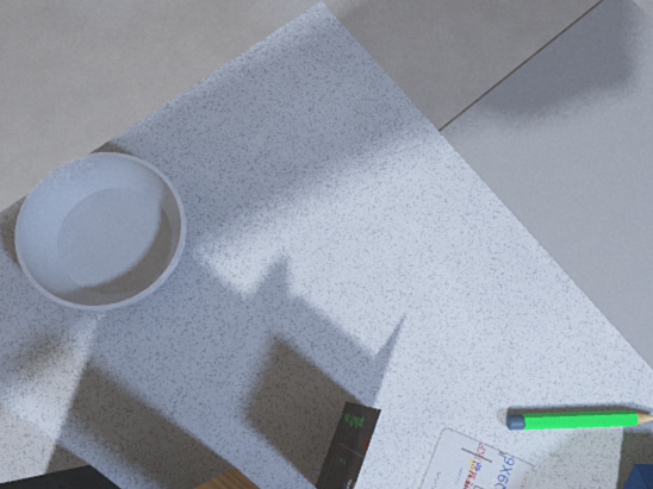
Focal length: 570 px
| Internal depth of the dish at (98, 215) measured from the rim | 2.0 cm |
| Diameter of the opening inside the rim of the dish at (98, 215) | 8.2 cm |
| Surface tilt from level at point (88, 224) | 0° |
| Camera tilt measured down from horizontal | 73° |
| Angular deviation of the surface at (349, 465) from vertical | 13° |
